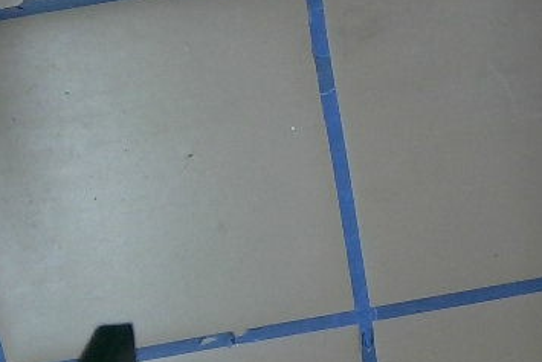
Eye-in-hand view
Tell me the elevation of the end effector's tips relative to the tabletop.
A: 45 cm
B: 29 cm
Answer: B: 29 cm
